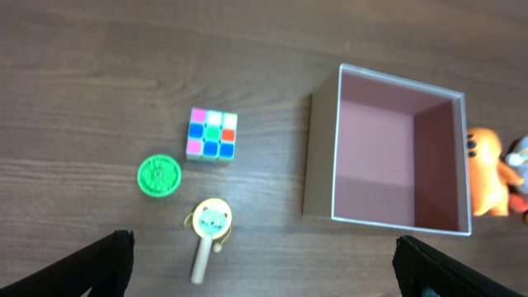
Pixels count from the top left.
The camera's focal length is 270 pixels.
Q: Would you agree or disagree with calling it a mistake to say the green disc is left of the gripper from the camera's view?
A: disagree
Q: If you kept only the pixel columns with index above width / 2, would the green disc still be visible?
A: no
